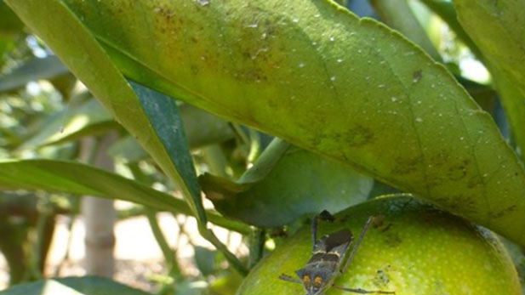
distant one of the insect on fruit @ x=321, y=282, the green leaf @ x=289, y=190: the green leaf
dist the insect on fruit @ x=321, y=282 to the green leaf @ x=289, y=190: 1.9 inches
